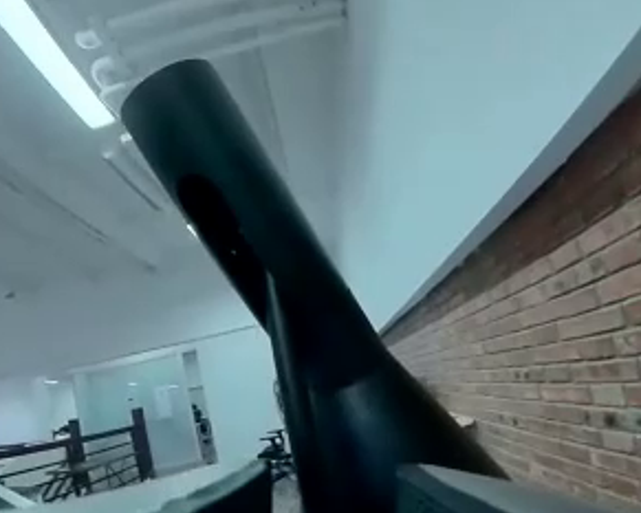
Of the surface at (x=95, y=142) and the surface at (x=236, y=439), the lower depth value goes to the surface at (x=95, y=142).
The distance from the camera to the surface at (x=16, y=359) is 4.22 m.
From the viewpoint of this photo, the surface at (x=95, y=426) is 4.64 m away.
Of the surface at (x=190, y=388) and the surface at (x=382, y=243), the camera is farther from the surface at (x=190, y=388).
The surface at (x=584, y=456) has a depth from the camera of 0.66 m.
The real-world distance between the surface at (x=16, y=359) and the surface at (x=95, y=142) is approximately 4.41 m.
